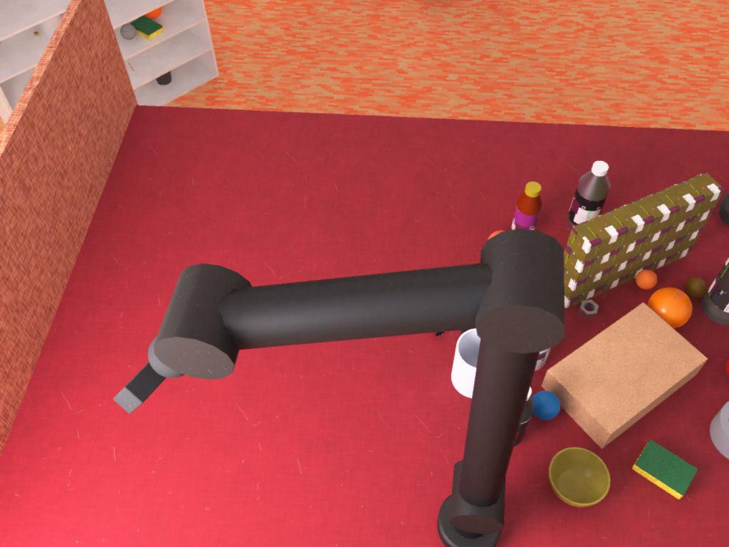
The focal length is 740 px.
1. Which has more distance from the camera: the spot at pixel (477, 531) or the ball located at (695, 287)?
It would be the ball located at (695, 287).
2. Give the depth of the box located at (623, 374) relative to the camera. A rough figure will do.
Approximately 1.3 m.
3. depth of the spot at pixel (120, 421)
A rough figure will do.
1.3 m or so.
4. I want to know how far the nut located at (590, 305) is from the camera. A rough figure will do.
The depth is 1.5 m.
